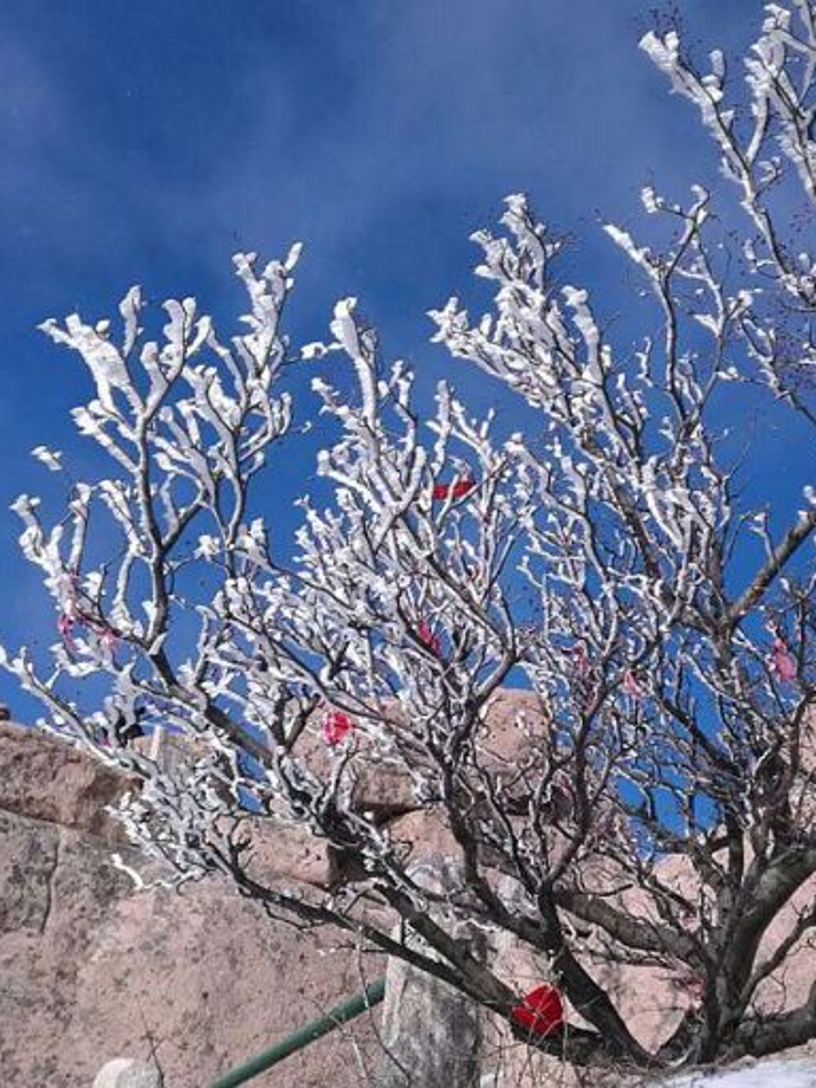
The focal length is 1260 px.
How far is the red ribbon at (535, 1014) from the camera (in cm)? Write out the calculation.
Endpoints: (511, 1013), (565, 1013)
Real span: about 23.3 cm
Apparent span = 565 - 511 = 54 px
Depth = focal length * real span / apparent span = 1260 * 23.3 / 54 = 543.7 cm
